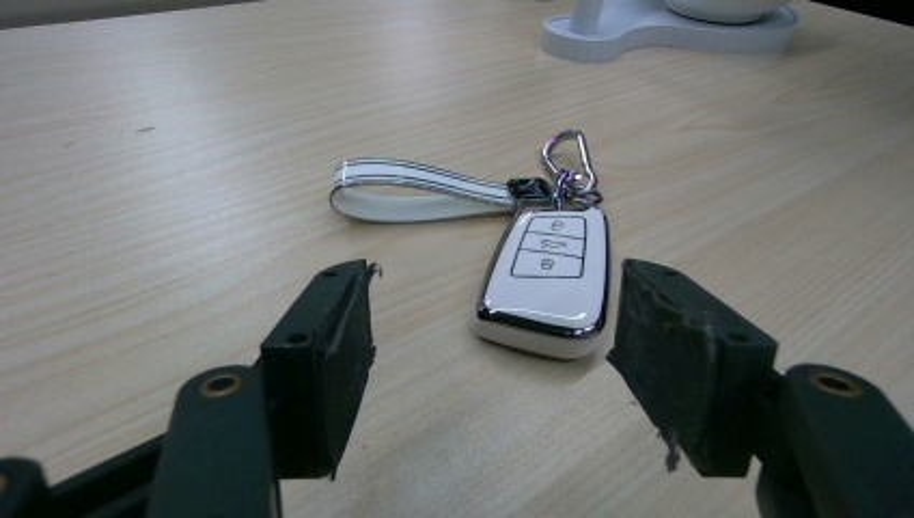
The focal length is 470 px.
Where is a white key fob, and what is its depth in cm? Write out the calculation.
Pixel: (542, 305)
Endpoints: (489, 265), (607, 289)
Span in pixels = √((607 − 489)² + (289 − 265)²) = 120 px
Actual span ≈ 3.9 cm
Depth = focal length × actual span / span in pixels = 470 × 3.9 / 120 = 15.3 cm
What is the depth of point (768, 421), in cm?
6.5
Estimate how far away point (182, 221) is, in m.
0.187
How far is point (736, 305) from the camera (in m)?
0.166
